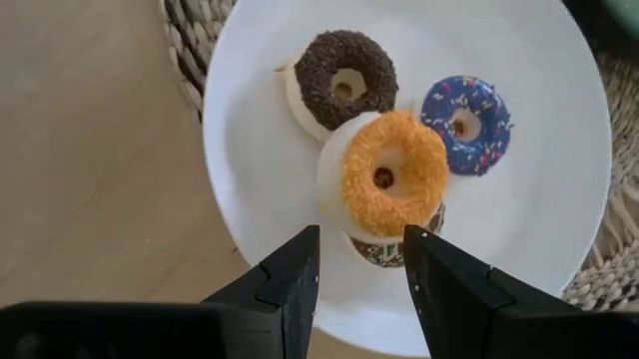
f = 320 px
[INFO] fingertip closer (the small orange-iced donut at [382, 168] or the chocolate-sprinkled donut at [340, 78]): the small orange-iced donut
[INFO] the white plate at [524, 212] depth estimate: 17.4 cm
